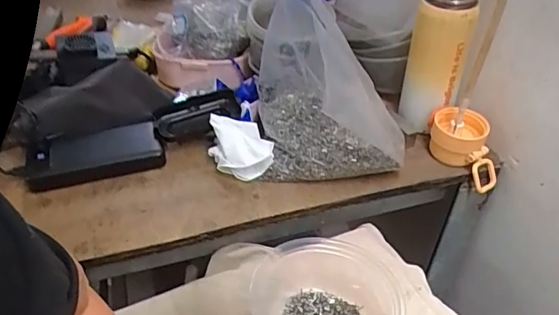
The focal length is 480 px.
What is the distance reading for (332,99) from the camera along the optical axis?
62.4 cm

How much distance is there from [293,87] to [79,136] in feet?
0.897

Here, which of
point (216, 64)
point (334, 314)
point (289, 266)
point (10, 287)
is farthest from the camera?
point (216, 64)

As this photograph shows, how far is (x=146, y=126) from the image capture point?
0.626 m

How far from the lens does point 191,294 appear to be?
49.9 cm

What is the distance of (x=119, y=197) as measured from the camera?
56.8 cm

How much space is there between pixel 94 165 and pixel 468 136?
1.492 ft

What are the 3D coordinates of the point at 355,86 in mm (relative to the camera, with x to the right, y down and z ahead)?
(90, -84, 578)

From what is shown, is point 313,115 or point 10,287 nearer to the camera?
point 10,287

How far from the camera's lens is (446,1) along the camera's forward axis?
1.941ft

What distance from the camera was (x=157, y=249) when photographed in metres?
0.510

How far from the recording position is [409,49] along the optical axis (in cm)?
63.5

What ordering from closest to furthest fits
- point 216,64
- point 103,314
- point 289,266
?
point 103,314 → point 289,266 → point 216,64

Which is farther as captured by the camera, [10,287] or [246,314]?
[246,314]

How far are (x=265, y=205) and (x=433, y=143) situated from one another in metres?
0.237

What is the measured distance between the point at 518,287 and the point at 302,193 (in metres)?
0.324

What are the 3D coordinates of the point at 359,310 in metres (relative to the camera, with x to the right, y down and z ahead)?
(0.080, 0.151, 0.479)

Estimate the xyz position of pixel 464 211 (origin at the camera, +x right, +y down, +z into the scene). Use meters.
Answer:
(0.248, 0.073, 0.649)

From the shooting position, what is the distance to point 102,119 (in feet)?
2.051

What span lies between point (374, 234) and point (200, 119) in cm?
26.4

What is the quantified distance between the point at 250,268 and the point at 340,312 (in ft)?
0.347

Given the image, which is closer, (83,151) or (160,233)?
(160,233)

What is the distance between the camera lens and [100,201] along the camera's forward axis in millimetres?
562
